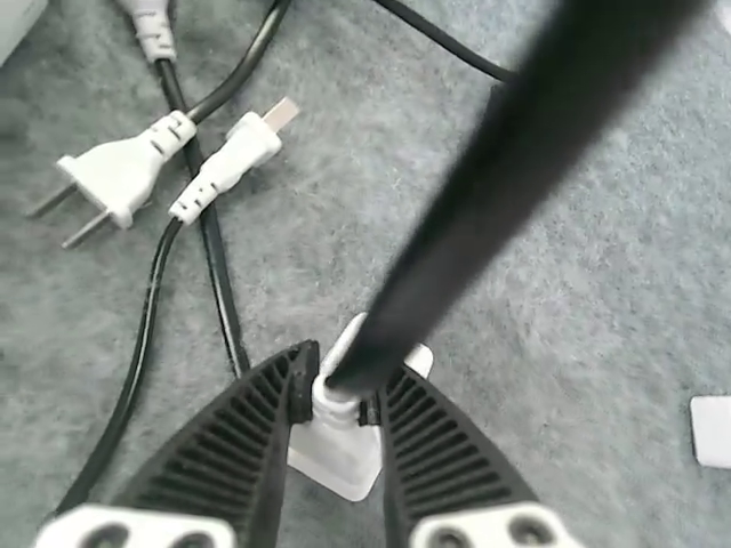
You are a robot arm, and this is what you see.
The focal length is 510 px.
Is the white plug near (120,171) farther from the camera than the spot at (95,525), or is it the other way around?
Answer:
The white plug near (120,171).
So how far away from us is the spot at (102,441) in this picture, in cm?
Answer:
13.5cm.
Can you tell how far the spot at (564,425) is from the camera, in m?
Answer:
0.198m.
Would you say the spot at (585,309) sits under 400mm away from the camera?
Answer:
Yes.
